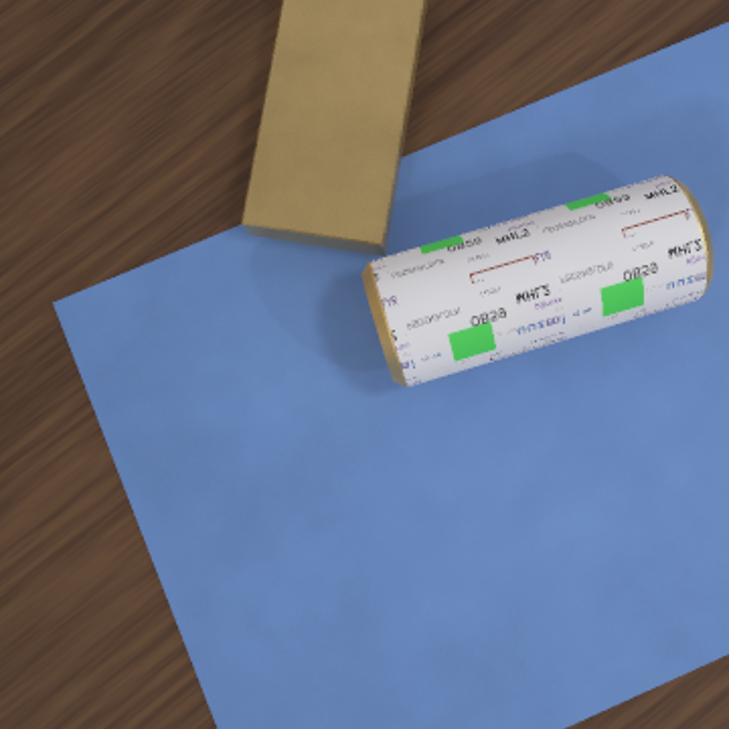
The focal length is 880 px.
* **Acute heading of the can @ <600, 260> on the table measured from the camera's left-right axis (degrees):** 16
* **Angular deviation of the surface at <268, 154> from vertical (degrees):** 90
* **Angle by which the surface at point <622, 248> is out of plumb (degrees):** 87
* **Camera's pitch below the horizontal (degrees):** 84
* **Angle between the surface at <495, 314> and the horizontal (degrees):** 26
